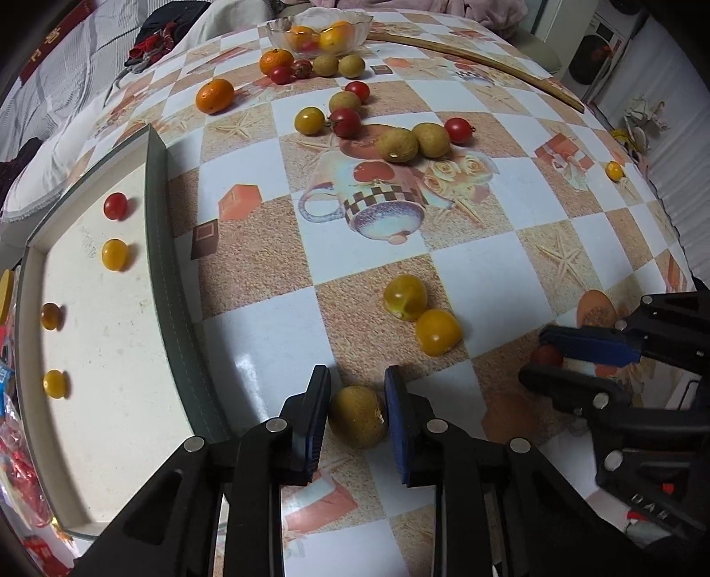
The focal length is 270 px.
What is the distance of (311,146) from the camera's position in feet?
0.56

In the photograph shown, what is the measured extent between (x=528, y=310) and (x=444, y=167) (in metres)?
0.11

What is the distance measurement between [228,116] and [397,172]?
17.0 centimetres

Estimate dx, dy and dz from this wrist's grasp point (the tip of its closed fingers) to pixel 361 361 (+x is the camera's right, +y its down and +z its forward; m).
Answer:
(0.002, -0.007, 0.001)

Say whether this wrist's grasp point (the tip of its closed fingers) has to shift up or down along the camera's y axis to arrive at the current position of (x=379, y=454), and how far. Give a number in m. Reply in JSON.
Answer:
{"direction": "down", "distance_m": 0.038}

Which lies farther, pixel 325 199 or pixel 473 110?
pixel 473 110

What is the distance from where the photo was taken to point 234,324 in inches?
5.34

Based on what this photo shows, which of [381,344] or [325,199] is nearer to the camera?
[381,344]

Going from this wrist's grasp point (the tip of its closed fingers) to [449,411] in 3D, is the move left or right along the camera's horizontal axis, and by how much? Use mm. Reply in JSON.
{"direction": "right", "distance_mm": 46}

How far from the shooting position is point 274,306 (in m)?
0.14

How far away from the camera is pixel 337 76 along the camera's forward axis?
0.673 ft

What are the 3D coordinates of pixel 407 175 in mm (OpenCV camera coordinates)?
(33, -84, 164)

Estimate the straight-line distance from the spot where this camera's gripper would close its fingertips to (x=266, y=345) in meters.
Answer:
0.05

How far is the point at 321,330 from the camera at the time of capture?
136mm

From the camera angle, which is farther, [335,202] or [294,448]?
[335,202]

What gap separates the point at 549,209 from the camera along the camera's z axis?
0.16 metres

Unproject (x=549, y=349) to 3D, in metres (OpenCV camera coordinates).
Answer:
(0.100, 0.024, 0.116)

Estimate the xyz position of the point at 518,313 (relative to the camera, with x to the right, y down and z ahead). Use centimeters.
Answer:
(9.3, 0.6, 13.9)

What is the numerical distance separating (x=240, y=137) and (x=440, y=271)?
18.5 centimetres

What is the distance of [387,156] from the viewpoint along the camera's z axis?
157 mm

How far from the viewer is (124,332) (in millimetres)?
127

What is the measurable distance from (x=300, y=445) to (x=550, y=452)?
0.14 m

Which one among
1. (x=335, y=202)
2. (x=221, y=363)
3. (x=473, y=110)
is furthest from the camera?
(x=473, y=110)

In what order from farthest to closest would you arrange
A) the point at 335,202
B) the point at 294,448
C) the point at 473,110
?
the point at 473,110, the point at 335,202, the point at 294,448

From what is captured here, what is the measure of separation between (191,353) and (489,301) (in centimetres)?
16.2

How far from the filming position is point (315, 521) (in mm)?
104

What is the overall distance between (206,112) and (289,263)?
195 mm
